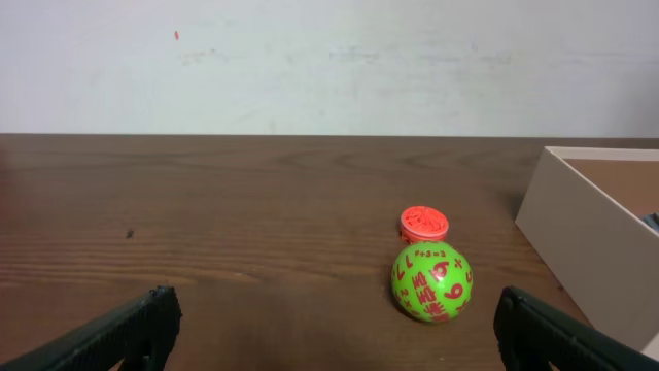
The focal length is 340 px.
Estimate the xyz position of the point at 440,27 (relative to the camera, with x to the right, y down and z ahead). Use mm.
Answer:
(171, -253, 529)

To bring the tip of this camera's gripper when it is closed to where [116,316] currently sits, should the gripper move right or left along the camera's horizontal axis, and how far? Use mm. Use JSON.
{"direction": "left", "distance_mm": 46}

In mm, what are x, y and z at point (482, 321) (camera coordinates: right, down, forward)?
(131, 118, 291)

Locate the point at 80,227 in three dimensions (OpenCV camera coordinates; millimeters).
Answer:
(-291, 47, 383)

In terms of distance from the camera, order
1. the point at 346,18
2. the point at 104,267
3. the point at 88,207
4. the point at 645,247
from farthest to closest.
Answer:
the point at 346,18, the point at 88,207, the point at 104,267, the point at 645,247

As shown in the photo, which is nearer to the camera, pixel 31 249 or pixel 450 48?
pixel 31 249

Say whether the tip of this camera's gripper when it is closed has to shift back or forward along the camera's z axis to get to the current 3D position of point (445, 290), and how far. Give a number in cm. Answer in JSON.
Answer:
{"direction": "forward", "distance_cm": 15.9}

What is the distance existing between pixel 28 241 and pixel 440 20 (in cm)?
61.7

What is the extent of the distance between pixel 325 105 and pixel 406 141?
158 mm

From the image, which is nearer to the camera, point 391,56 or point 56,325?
point 56,325

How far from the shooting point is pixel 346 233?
1.266ft

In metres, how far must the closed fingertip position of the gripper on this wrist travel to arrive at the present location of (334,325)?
0.207

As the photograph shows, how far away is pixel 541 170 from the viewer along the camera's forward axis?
357mm

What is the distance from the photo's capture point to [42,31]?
511 mm

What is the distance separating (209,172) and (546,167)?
43.2cm

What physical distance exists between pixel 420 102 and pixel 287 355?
475 millimetres

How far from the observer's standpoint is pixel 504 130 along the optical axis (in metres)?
0.627

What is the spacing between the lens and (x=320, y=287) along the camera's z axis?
318 millimetres

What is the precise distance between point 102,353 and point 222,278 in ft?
0.886

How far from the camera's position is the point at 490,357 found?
263mm

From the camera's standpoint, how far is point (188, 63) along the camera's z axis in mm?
543

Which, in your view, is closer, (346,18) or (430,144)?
(346,18)

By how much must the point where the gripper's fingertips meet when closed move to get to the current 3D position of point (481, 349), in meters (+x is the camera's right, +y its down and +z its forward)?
(0.121, 0.098, 0.172)

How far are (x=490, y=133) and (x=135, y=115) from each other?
0.648 metres

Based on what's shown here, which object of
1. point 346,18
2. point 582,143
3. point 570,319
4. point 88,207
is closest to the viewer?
point 570,319

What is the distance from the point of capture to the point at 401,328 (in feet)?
0.928

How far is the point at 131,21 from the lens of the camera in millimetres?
508
